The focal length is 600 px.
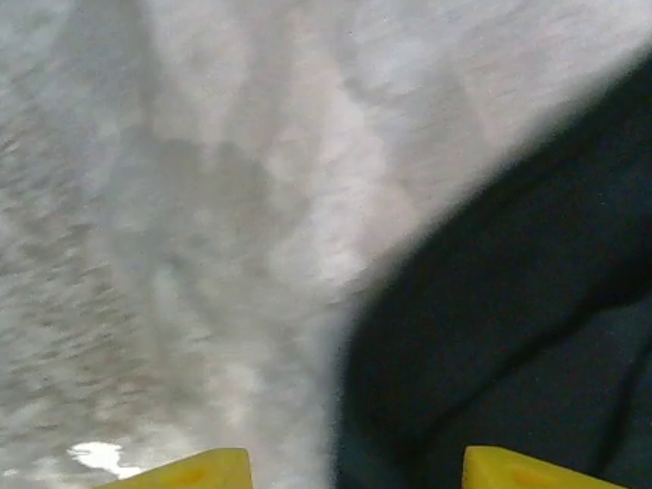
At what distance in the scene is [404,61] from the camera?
0.312 feet

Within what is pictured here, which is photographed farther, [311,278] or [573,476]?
[311,278]

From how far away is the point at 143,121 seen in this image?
0.083 metres

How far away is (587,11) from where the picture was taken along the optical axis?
0.106 m

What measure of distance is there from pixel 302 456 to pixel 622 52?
0.325 ft

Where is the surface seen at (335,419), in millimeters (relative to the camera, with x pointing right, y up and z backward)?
(2, -34, -115)

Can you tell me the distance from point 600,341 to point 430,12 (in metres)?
0.081

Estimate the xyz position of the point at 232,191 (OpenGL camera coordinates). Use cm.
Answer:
(-1.4, 0.8, -9.1)

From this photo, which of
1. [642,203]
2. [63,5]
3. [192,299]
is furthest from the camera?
[642,203]

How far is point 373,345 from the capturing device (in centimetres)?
11.2

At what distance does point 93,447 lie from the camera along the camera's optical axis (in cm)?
9.7

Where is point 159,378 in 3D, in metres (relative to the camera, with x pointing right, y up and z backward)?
(-0.027, -0.022, -0.097)

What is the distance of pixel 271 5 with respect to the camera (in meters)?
0.084

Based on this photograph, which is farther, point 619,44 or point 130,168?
point 619,44

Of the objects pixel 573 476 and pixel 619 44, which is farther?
pixel 619 44

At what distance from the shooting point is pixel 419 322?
114 mm

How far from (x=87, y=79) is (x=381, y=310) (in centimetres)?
6.2

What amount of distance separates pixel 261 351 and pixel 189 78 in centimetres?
4.6

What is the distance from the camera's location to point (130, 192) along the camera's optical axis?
85mm

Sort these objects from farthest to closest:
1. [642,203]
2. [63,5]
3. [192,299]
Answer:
[642,203] > [192,299] > [63,5]

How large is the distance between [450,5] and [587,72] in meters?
0.034

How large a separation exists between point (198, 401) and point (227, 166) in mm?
41

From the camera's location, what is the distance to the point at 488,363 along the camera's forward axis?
12.4cm
